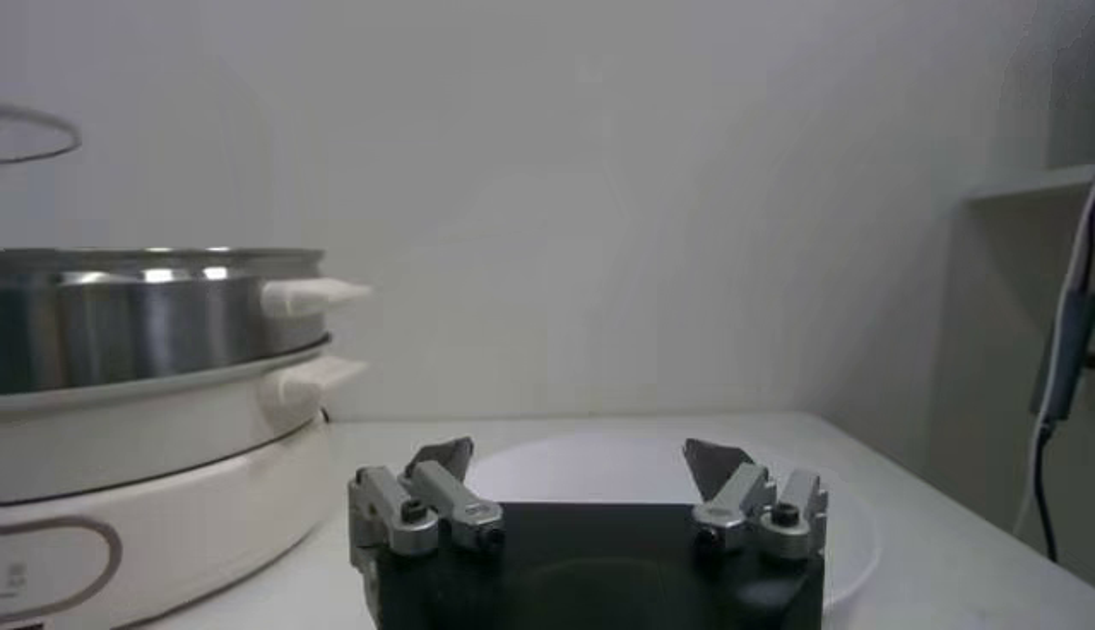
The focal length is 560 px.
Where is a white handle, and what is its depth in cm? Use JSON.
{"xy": [295, 298], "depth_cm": 36.5}
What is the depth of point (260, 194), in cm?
71.6
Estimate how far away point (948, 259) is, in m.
0.74
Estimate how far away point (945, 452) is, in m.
0.77
